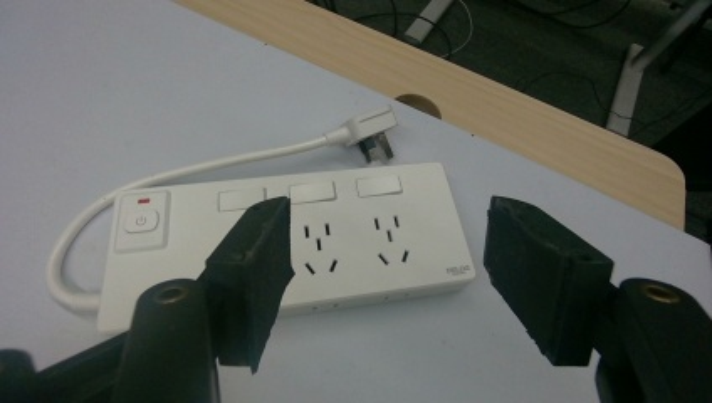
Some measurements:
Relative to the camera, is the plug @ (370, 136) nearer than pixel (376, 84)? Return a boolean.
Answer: True
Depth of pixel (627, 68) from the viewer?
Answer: Around 127.1 centimeters
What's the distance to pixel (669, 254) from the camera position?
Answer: Around 26.7 centimeters
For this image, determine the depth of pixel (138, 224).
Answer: Around 21.4 centimeters
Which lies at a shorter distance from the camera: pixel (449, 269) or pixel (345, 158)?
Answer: Pixel (449, 269)
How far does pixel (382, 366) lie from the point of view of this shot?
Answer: Around 21.5 centimeters
